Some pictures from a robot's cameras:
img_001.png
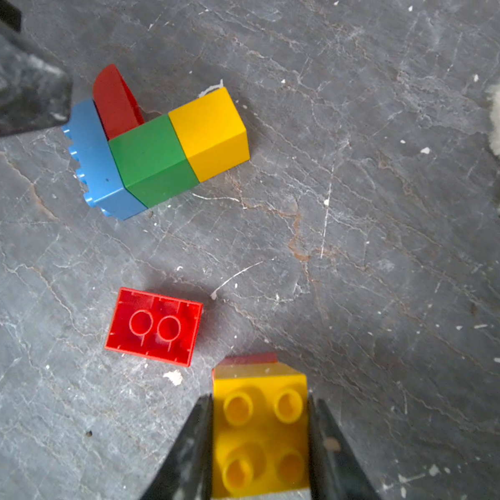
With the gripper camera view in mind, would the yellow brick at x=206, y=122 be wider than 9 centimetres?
no
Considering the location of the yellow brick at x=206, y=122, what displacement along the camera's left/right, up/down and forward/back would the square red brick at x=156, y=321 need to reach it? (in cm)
2.6 to the right, 10.8 up and 0.9 forward
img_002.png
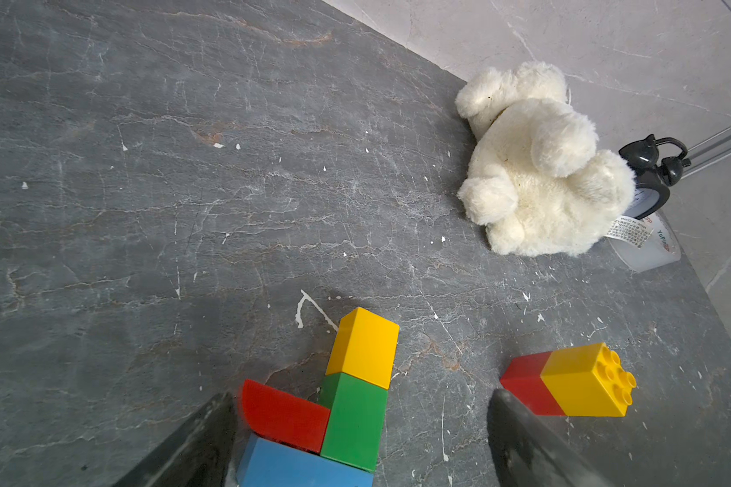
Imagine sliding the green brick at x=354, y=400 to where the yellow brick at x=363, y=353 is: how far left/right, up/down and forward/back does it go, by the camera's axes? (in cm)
0.5 to the right, 2.0 up and 1.3 forward
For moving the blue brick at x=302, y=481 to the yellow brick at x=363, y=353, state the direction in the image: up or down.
up
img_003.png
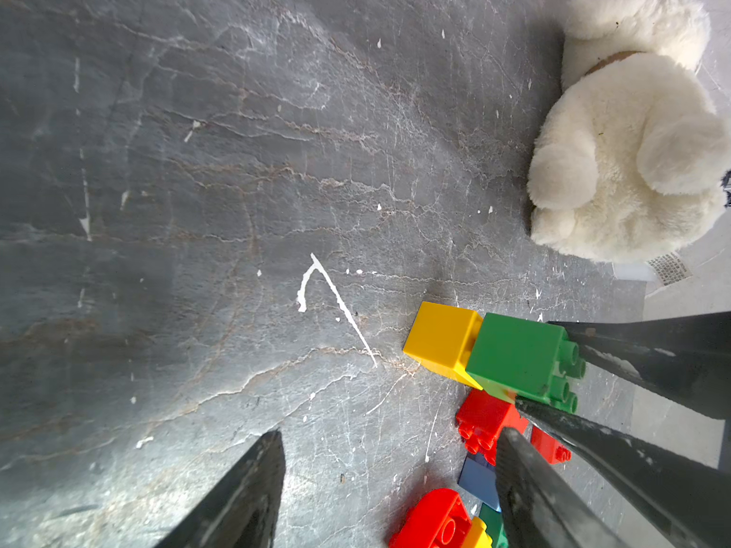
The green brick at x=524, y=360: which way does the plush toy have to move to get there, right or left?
left
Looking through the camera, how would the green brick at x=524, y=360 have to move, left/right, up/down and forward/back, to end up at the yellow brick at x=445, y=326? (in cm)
3.1 to the left, 0.9 up and 3.3 forward
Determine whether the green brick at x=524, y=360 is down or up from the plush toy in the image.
down
